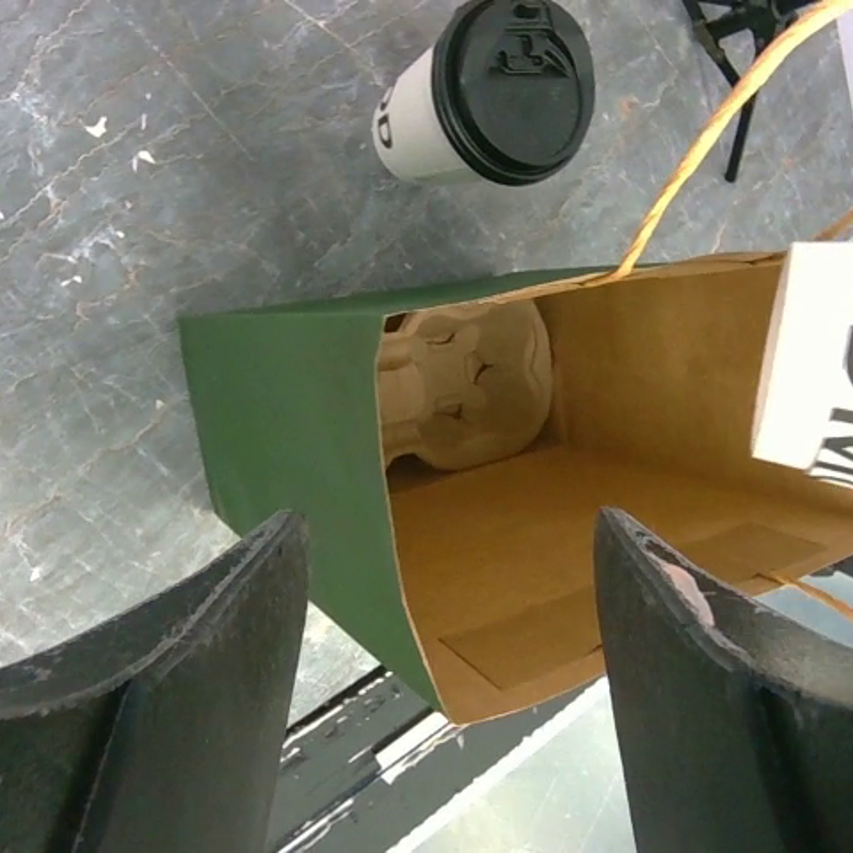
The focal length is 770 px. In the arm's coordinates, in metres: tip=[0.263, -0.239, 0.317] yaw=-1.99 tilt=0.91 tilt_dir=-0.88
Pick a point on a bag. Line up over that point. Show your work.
Bag: at (448, 558)
Where the gripper would land: (171, 420)
Offset right in the picture ~ 0.084 m
Offset up in the picture ~ -0.053 m
Picture right, in the arm's axes = (cos(yaw), sin(yaw)) = (cos(-1.99), sin(-1.99)) = (-0.407, -0.913)
Picture up, in the arm's axes = (-sin(yaw), cos(yaw)) = (0.913, -0.407)
Move = offset right * picture right + offset up * picture up = 0.084 * (-0.407, -0.913) + (-0.053) * (0.913, -0.407) = (-0.083, -0.055) m
Target = tip + move = (0.263, -0.239) + (-0.083, -0.055) = (0.180, -0.294) m
Length of the move = sqrt((-0.083)**2 + (-0.055)**2) = 0.100 m
Lined up to begin with (within 0.02 m)? 0.100 >= 0.02, so no
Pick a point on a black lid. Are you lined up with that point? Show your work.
Black lid: at (510, 70)
Where the gripper would land: (171, 420)
Offset right in the picture ~ 0.140 m
Offset up in the picture ~ 0.169 m
Picture right, in the arm's axes = (cos(yaw), sin(yaw)) = (cos(-1.99), sin(-1.99)) = (-0.407, -0.913)
Picture up, in the arm's axes = (-sin(yaw), cos(yaw)) = (0.913, -0.407)
Move = offset right * picture right + offset up * picture up = 0.140 * (-0.407, -0.913) + 0.169 * (0.913, -0.407) = (0.097, -0.197) m
Target = tip + move = (0.263, -0.239) + (0.097, -0.197) = (0.360, -0.436) m
Length of the move = sqrt(0.097**2 + (-0.197)**2) = 0.220 m
Lined up (within 0.02 m)? 0.220 >= 0.02, so no
